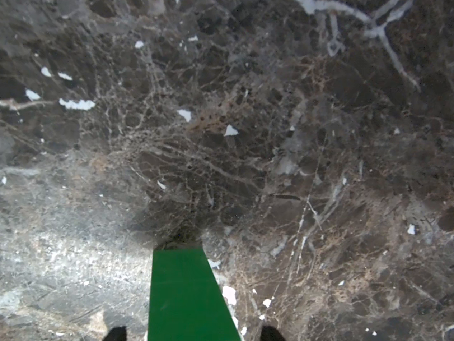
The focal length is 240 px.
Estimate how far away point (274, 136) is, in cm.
14.6
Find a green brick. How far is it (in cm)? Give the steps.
Pixel: (193, 339)
Edge pixels: (148, 328), (235, 328)
Size in the image = 235 - 148 = 87 px
True size ≈ 3.1 cm
Depth = focal length · true size / size in the image = 240 · 3.1 / 87 = 8.6 cm
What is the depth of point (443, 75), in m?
0.15
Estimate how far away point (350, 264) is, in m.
0.17
